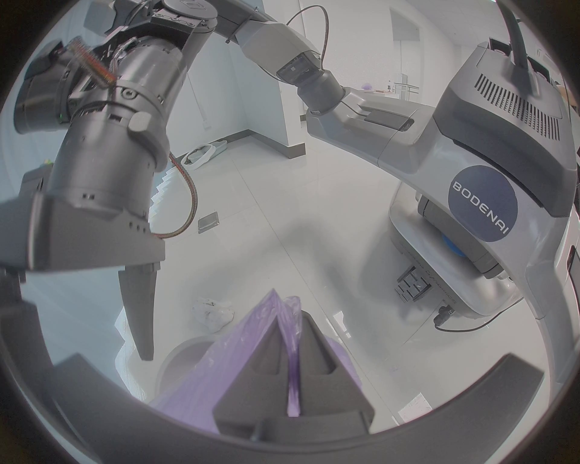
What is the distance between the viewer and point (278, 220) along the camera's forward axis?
0.679m

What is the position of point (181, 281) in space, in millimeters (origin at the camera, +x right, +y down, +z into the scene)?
(-444, 200, 548)

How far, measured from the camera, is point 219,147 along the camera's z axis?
1.479m

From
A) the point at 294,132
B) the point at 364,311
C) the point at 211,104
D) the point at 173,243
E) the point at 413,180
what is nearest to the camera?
the point at 413,180

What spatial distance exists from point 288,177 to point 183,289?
0.786 metres

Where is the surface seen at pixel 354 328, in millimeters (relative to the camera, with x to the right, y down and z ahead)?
(178, 261, 365)

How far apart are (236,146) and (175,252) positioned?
1.397m

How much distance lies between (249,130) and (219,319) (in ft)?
6.609

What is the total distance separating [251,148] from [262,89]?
1.943 ft

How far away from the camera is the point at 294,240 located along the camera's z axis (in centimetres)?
59.3

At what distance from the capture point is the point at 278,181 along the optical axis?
2.942ft

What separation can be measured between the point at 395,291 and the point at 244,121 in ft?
7.103

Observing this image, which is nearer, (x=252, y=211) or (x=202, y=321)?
(x=202, y=321)

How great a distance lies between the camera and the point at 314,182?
0.834m

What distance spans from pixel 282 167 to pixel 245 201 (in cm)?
39.3

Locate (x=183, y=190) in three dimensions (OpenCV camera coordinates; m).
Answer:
(-0.844, -0.340, 1.084)

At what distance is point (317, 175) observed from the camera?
0.881m

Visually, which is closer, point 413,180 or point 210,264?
point 413,180

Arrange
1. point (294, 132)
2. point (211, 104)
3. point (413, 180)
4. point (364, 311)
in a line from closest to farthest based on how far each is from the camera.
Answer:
point (413, 180) < point (364, 311) < point (294, 132) < point (211, 104)

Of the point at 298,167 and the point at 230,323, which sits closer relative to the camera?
the point at 230,323

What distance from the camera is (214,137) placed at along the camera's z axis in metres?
1.624

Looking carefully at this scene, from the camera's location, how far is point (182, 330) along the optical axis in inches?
16.52

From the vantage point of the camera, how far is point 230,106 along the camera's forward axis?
4.798ft
